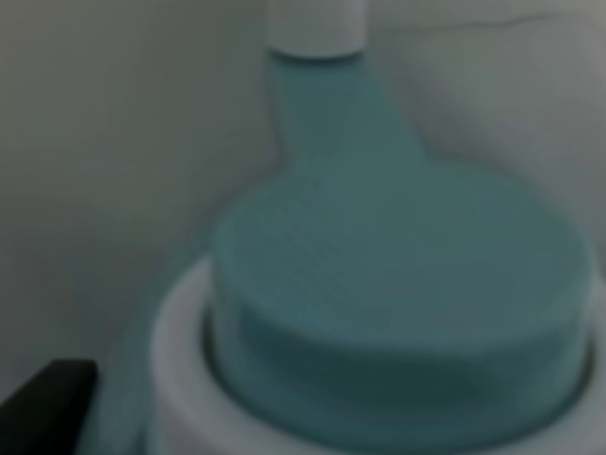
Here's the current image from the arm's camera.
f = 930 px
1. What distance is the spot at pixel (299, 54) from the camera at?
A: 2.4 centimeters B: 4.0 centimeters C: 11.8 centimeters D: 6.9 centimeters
C
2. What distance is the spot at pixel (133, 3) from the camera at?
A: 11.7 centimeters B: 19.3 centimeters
A
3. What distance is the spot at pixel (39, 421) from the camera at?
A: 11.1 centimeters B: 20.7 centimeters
A
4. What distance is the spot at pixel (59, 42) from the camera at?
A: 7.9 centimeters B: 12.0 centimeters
B
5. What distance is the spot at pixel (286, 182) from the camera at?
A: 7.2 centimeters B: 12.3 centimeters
B
